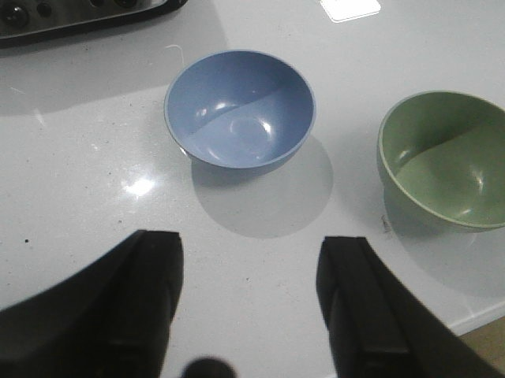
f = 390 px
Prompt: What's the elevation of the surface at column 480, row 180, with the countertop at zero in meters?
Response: About 0.018 meters

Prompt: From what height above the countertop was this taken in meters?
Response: About 0.325 meters

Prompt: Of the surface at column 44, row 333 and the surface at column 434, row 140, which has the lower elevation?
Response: The surface at column 434, row 140

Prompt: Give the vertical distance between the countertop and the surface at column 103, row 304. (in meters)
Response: About 0.241 meters

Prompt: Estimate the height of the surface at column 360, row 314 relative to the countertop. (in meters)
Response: About 0.240 meters

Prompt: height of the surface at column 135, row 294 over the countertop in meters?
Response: About 0.235 meters

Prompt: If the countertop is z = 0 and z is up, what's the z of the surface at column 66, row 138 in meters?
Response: About 0.000 meters

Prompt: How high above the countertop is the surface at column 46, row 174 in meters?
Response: About 0.000 meters

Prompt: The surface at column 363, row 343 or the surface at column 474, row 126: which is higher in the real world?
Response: The surface at column 363, row 343

